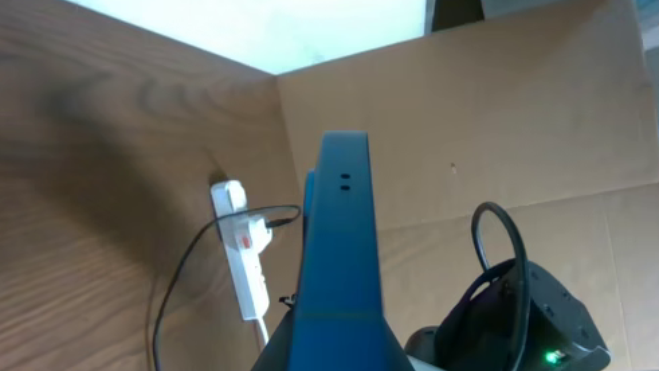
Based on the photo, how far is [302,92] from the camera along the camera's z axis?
100.5cm

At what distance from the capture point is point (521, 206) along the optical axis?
92.3cm

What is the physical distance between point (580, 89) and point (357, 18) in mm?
496

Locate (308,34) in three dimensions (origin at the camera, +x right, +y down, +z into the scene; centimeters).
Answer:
(-3.6, -25.2, 72.6)

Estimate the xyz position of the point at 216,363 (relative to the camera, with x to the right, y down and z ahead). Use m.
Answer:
(-0.142, 0.225, 0.556)

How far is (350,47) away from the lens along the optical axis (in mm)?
896

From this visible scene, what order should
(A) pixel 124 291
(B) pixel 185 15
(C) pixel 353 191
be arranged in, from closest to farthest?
(C) pixel 353 191 < (A) pixel 124 291 < (B) pixel 185 15

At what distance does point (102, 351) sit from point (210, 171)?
0.30 m

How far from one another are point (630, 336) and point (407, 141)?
0.63m

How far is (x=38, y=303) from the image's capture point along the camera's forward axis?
1.089ft

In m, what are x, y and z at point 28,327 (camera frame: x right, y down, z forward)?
(-0.219, 0.103, 0.321)

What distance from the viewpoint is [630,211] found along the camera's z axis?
2.870 feet

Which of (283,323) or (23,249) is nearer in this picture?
(283,323)

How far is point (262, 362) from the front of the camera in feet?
0.23

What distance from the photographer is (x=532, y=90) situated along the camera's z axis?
0.88 meters

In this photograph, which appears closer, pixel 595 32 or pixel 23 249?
pixel 23 249

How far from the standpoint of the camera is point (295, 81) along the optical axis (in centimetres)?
100.4

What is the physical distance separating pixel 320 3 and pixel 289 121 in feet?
1.50

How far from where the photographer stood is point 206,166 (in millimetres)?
627

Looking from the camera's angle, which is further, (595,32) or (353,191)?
(595,32)

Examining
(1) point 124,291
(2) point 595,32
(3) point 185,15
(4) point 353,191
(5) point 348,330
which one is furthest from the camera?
(2) point 595,32

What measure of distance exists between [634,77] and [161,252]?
35.64 inches

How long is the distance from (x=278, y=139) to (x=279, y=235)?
0.23 metres
